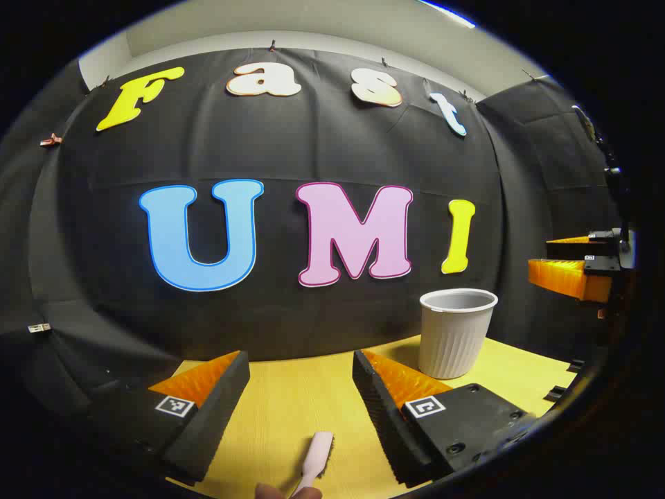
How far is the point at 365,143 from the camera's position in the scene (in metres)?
0.53

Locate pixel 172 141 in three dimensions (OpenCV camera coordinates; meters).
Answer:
(-0.375, -0.309, 0.376)

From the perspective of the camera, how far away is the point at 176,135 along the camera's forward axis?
1.236 feet

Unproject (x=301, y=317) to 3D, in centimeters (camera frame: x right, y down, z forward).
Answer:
(-7.8, 20.4, 55.9)

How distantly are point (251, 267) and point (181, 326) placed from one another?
0.28 meters

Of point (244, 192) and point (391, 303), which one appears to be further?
point (391, 303)

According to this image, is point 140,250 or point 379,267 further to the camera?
point 379,267

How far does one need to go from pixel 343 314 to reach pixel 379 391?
20.73 inches

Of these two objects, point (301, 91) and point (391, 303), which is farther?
point (391, 303)

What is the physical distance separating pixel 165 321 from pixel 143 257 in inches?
8.09

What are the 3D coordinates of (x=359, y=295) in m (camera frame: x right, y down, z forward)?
(0.077, 0.145, 0.604)

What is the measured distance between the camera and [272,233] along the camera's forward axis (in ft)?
1.63

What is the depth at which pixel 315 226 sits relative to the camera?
0.52 m

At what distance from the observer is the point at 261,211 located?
1.571 ft

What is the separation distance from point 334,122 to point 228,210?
1.230 ft

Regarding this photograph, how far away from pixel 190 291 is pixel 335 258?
37.8 cm

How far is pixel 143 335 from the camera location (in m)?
0.41

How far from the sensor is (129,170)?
346 millimetres

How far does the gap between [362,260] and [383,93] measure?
0.61m

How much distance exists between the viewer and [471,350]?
407 mm

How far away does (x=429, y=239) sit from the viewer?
64.4cm
